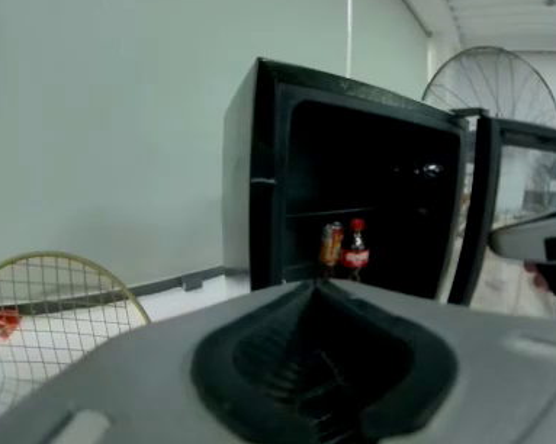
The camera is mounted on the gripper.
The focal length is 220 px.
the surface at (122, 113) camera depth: 21.2 inches.
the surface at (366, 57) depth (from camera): 40.9 inches.
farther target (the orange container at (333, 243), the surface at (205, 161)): The surface at (205, 161).
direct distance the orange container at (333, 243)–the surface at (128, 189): 24.8 inches.
